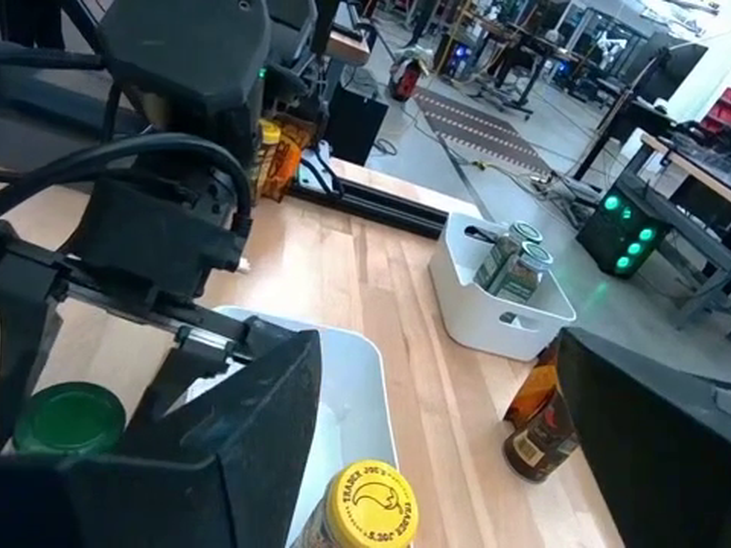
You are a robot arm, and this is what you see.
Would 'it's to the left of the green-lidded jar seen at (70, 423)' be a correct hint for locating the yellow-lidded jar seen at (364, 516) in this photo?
No.
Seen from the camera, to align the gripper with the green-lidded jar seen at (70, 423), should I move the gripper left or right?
Left.
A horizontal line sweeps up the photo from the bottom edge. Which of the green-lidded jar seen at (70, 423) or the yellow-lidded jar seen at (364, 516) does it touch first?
The yellow-lidded jar.
